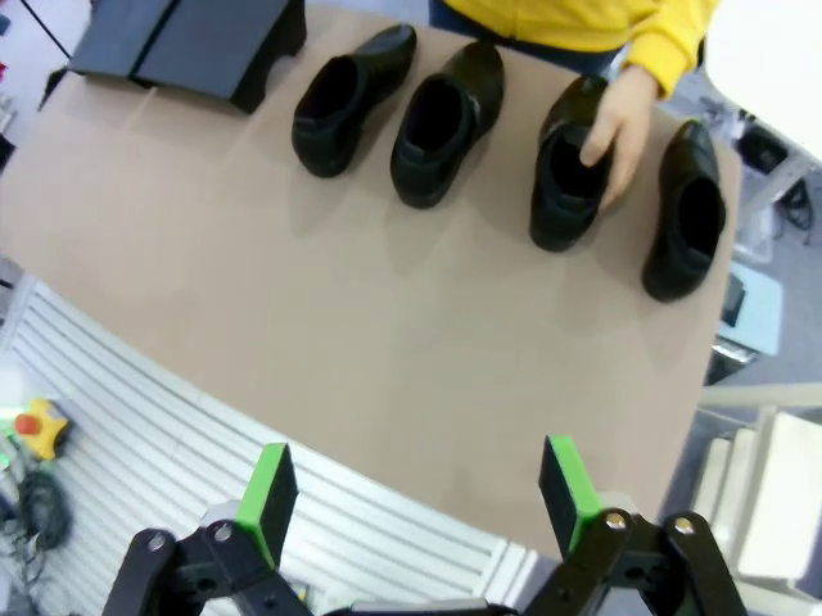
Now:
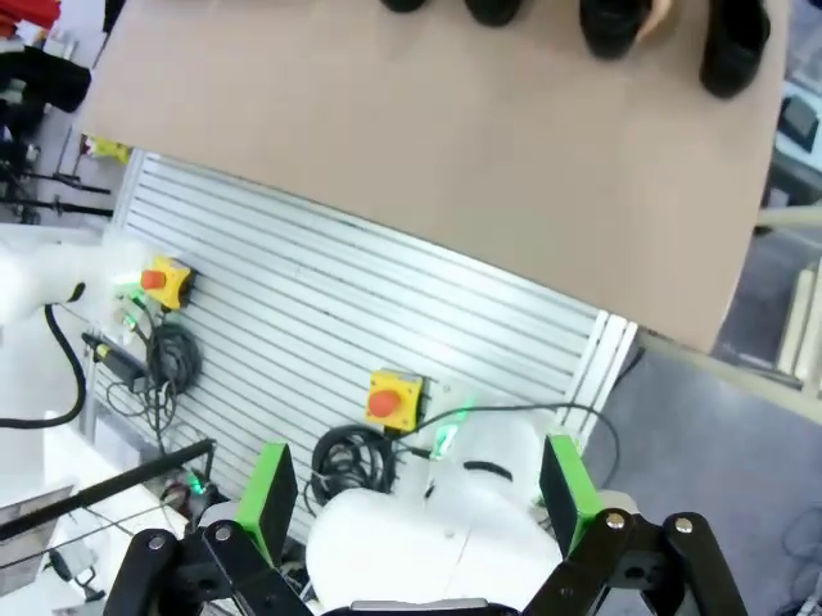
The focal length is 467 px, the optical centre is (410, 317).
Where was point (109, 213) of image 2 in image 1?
[1, 324]
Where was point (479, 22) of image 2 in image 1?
[404, 201]
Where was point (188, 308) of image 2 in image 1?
[62, 460]
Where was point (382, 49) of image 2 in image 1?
[292, 220]
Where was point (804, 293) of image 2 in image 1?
[719, 459]
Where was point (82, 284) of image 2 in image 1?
out of view
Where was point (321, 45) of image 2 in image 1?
[228, 203]
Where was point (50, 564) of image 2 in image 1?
out of view
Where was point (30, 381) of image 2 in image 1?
out of view
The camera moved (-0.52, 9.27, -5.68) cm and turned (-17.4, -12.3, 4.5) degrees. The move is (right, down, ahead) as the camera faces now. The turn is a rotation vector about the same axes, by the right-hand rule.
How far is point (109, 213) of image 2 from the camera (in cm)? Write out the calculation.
In image 1: (1, 324)
Lens distortion: too large to triangulate
Estimated depth ≈ 109.7 cm
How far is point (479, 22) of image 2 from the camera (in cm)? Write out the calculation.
In image 1: (404, 201)
Lens distortion: too large to triangulate
Estimated depth ≈ 52.0 cm
